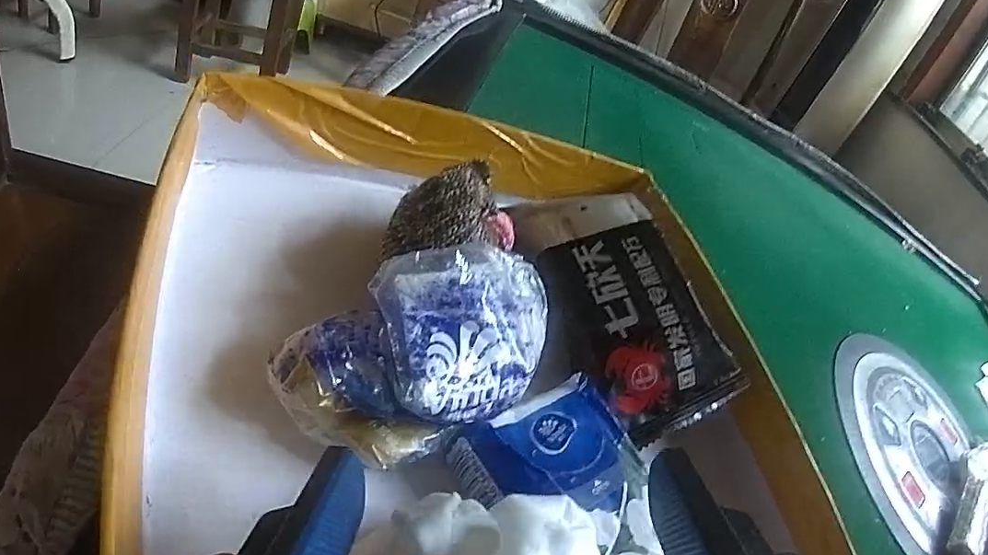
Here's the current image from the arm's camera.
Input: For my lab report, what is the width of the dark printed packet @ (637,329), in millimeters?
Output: It's about 52 mm across.
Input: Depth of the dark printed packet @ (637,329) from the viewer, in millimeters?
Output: Maybe 207 mm.
